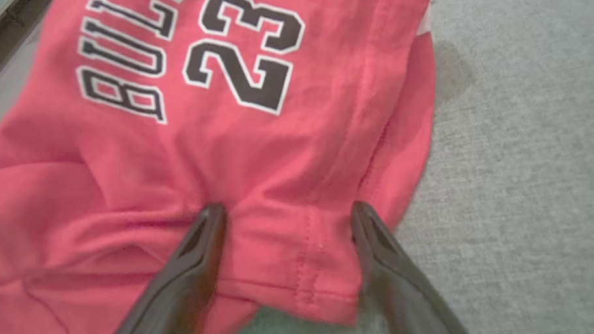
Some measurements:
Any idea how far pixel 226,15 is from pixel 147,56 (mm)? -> 31 millimeters
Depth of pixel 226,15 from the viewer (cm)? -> 11.4 centimeters
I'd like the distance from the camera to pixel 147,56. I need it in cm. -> 10.8 centimeters
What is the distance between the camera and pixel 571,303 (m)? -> 0.086 meters
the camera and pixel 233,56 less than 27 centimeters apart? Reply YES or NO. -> YES
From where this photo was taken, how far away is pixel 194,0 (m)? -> 0.115 meters
